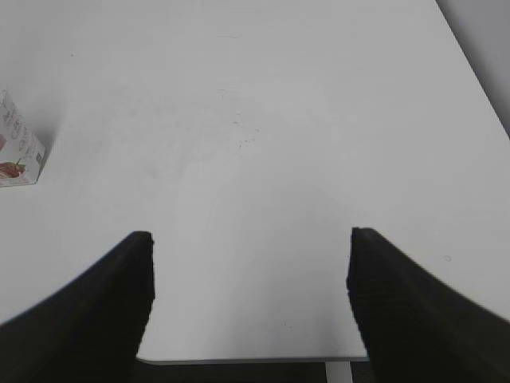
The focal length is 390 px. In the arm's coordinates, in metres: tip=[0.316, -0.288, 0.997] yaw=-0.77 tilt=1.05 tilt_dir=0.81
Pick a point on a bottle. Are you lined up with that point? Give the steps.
Bottle: at (17, 156)
Going straight down, the gripper lands at: (253, 379)
Offset right in the picture ≈ -0.227 m
Offset up in the picture ≈ 0.195 m
Picture right, in the arm's axes = (cos(yaw), sin(yaw)) = (cos(-0.77), sin(-0.77)) = (0.718, -0.696)
Picture up, in the arm's axes = (-sin(yaw), cos(yaw)) = (0.696, 0.718)
Move = offset right × picture right + offset up × picture up = -0.227 × (0.718, -0.696) + 0.195 × (0.696, 0.718) = (-0.027, 0.298) m
Goal = tip + move = (0.316, -0.288) + (-0.027, 0.298) = (0.289, 0.010) m
Distance to move = √((-0.027)² + 0.298²) = 0.299 m
Lined up (within 0.02 m)? 0.299 ≥ 0.02, so no
